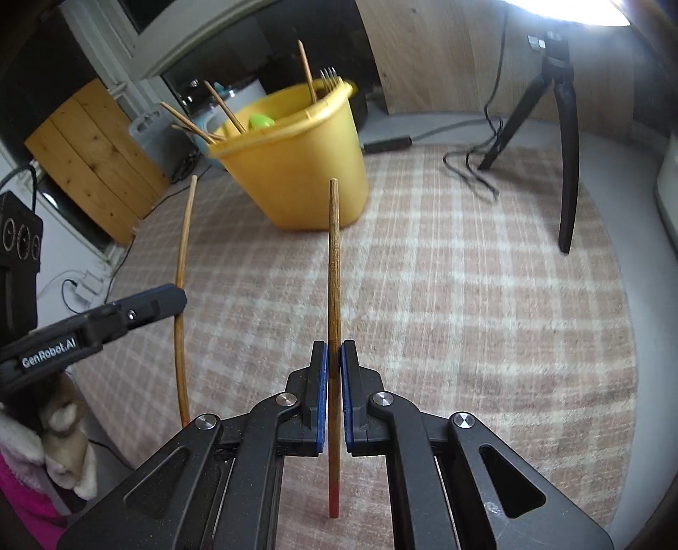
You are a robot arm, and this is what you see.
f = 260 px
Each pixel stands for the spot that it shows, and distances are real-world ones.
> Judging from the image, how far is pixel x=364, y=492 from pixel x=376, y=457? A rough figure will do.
The distance separating pixel x=364, y=492 and pixel x=376, y=457 is roughly 3 cm.
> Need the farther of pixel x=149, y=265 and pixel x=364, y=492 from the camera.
Of the pair pixel x=149, y=265 and pixel x=364, y=492, the one farther out is pixel x=149, y=265.
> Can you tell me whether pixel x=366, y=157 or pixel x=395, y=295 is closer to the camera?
For pixel x=366, y=157 versus pixel x=395, y=295, closer to the camera is pixel x=395, y=295.
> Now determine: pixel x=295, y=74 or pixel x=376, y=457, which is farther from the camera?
Looking at pixel x=295, y=74 and pixel x=376, y=457, the one further back is pixel x=295, y=74.
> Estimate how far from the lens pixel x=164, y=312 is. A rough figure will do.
Pixel x=164, y=312 lies at roughly 14 cm from the camera.
